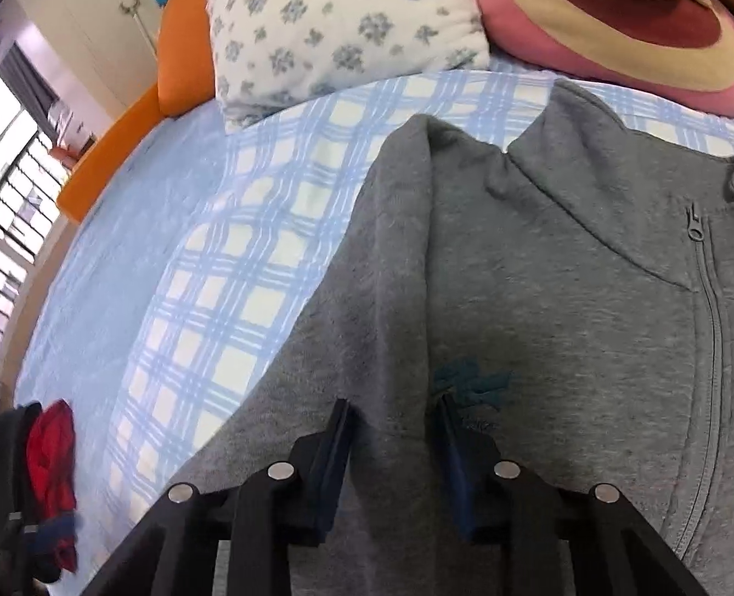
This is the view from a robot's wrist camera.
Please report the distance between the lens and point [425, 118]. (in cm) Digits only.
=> 18.2
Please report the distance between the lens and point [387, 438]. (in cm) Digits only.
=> 10.4
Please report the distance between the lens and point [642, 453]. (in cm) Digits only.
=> 8.2
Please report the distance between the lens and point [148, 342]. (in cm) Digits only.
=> 26.9
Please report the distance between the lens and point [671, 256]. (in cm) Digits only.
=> 11.6
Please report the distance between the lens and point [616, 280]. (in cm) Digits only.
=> 12.2
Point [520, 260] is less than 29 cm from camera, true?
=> Yes.
